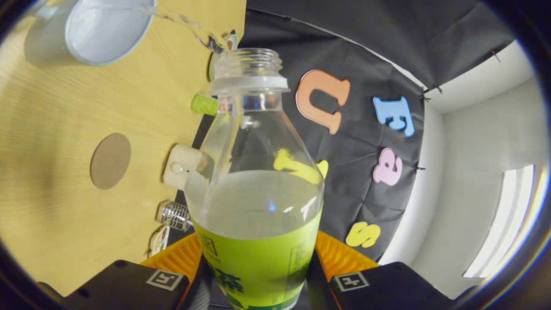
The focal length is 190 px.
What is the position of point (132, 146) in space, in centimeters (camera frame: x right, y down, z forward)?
(-33.0, -1.9, 36.2)

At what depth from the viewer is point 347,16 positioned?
711mm

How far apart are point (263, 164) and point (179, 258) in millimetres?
82

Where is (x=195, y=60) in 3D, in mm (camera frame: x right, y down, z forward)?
(-239, -332, 487)

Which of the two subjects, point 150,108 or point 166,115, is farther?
point 166,115

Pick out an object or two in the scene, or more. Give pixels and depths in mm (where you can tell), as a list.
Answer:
- cup (103, 21)
- table (52, 218)
- bottle (257, 193): 72 mm

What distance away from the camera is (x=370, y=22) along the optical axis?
0.699 metres

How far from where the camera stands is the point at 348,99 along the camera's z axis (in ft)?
3.052

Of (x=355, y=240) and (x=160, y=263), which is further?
(x=355, y=240)

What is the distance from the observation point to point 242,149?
2.93 inches

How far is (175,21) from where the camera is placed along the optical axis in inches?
10.24

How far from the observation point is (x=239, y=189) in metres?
0.072

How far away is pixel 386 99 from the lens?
993 millimetres

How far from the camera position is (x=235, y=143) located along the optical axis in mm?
75

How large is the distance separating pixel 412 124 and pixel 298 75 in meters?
0.860

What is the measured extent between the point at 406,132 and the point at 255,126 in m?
1.302

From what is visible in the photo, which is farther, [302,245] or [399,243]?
[399,243]

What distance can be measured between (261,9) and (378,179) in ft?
4.156
